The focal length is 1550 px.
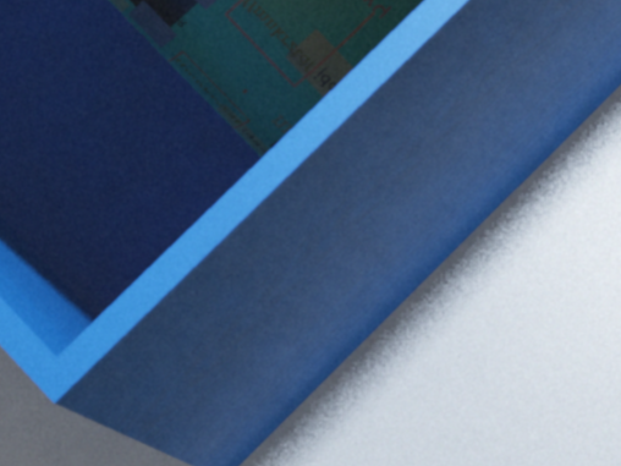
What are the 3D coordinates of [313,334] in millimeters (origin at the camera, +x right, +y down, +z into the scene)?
(1, 27, 408)

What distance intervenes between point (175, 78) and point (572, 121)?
125 millimetres

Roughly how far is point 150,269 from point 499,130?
13.2 centimetres

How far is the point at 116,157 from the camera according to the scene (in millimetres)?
483

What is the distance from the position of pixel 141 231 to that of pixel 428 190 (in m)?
0.120

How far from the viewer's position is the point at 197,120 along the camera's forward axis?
48.2cm

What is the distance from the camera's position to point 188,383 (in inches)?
13.88

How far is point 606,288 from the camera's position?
0.455 m

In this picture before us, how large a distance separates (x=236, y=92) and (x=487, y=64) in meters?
0.085

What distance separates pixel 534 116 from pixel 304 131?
13.2 centimetres

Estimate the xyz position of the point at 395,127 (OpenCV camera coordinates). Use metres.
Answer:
(0.018, -0.022, 0.328)

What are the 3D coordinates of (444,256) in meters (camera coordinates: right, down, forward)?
(0.040, 0.007, 0.459)

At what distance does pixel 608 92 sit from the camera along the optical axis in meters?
0.464

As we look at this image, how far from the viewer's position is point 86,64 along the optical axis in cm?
49.2

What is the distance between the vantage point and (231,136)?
18.87 inches

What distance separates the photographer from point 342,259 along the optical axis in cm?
37.5

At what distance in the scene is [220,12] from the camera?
392 mm
